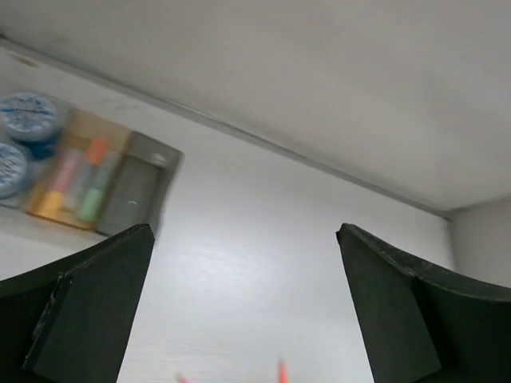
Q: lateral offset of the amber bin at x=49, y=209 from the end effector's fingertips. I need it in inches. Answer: Left: 10.7 inches.
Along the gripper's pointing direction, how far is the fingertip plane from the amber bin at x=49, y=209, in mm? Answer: 164 millimetres.
